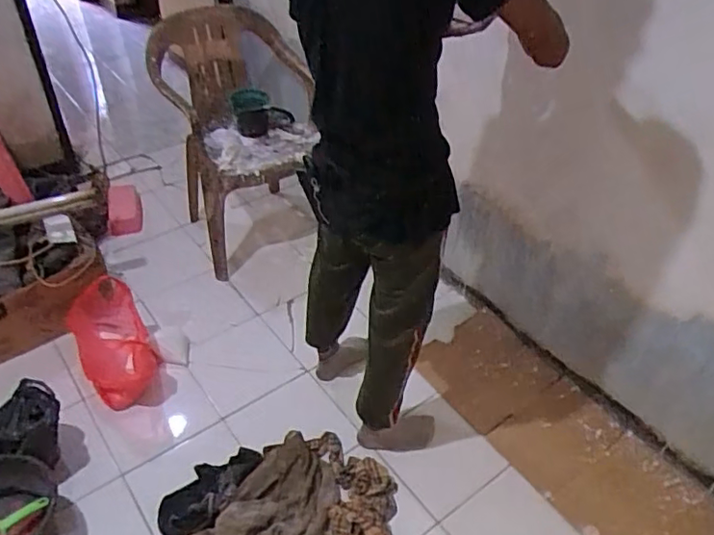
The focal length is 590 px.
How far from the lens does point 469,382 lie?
6.275 feet

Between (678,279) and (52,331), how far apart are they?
71.58 inches

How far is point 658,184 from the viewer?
4.825 feet

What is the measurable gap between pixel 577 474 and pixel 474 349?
48.9 cm

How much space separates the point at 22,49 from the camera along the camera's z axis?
230.4 cm

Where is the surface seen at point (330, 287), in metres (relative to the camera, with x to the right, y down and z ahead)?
(-0.067, 0.050, 1.494)

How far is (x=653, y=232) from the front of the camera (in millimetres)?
1535

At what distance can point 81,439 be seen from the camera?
1.742 m

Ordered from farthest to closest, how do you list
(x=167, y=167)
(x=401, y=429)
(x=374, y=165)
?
1. (x=167, y=167)
2. (x=401, y=429)
3. (x=374, y=165)

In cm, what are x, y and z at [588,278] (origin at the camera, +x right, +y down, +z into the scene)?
(67.6, 3.2, 172.8)

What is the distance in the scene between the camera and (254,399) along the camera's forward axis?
1.820 metres

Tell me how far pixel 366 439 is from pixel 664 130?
3.599 ft

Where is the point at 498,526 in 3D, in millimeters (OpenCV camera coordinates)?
(368, 672, 1534)

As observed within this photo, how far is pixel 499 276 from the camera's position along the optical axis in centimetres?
193.4

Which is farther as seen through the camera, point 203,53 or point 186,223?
point 186,223

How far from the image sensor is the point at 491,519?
5.092 ft

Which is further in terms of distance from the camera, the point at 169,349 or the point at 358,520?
the point at 169,349

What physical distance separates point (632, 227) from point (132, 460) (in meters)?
1.544

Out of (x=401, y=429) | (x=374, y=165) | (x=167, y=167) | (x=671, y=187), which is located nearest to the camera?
(x=374, y=165)

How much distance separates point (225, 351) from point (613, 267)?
1.226 m

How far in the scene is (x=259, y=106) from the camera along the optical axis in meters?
2.159

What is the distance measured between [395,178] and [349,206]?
4.99 inches
